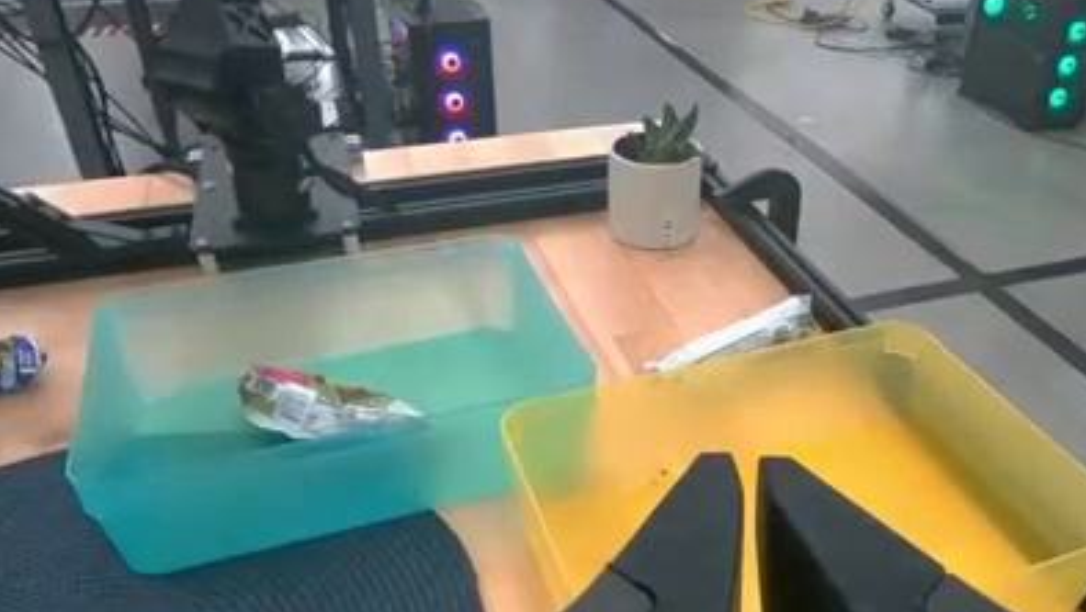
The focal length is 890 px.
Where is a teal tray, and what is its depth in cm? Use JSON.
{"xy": [425, 321], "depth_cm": 62.0}
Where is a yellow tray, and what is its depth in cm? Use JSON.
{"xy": [861, 403], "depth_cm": 54.5}
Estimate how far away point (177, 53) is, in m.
0.62
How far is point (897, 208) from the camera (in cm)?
278.7
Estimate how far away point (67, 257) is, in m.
0.66
